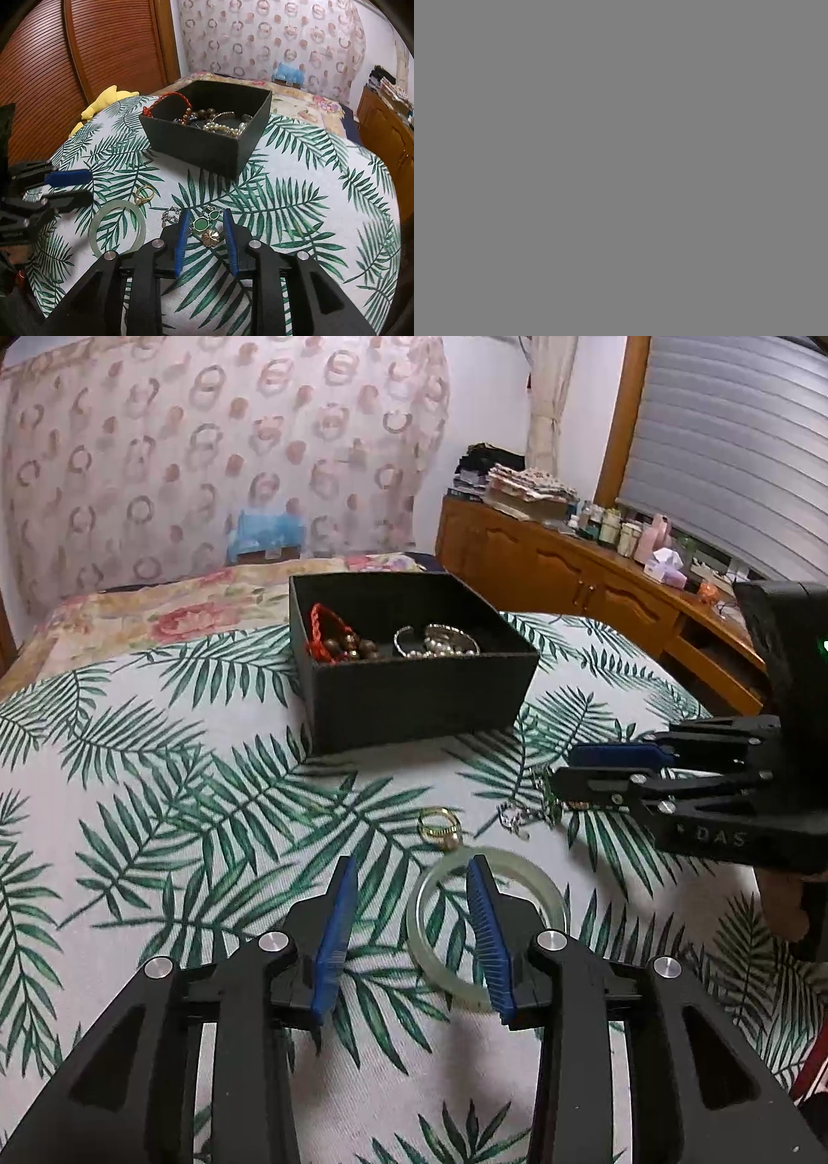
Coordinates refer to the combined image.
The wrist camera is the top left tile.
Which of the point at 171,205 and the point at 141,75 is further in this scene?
the point at 141,75

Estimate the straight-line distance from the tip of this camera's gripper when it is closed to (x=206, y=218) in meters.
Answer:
0.01

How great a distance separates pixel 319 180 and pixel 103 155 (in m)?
0.31

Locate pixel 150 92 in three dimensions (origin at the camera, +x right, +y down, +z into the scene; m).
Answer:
(-0.452, -0.666, 1.112)

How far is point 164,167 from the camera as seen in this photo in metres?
0.19

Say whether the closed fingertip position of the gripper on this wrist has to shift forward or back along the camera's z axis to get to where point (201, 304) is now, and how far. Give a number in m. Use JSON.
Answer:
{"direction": "back", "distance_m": 0.036}

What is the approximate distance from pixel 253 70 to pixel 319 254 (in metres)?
2.08

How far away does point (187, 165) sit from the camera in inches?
7.40

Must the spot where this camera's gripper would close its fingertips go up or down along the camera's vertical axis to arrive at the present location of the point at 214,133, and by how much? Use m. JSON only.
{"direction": "up", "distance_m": 0.070}

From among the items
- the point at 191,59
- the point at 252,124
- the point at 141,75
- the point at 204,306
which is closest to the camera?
the point at 204,306

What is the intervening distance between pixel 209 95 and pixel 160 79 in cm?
120.1

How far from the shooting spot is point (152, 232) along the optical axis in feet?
0.45

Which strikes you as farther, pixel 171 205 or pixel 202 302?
pixel 171 205

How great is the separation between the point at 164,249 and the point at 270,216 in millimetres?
101

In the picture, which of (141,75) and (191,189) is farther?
(141,75)

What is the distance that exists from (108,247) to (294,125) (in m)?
0.30

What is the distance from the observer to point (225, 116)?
21.0cm

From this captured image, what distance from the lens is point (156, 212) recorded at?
15.2cm

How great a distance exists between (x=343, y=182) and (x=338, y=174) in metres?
0.01

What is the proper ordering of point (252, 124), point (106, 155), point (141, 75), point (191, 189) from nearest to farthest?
point (252, 124)
point (191, 189)
point (106, 155)
point (141, 75)

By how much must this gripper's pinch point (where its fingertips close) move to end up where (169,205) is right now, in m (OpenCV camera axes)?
(-0.038, -0.006, 0.027)

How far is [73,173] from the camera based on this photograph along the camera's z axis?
0.13 m

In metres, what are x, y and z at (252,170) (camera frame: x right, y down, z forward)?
(0.051, -0.004, 0.173)

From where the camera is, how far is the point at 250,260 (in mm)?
70

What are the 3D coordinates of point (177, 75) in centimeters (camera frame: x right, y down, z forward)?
(-41.9, -146.6, 199.8)

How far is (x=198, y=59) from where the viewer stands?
1.78 meters

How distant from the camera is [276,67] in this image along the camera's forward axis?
56.86 inches
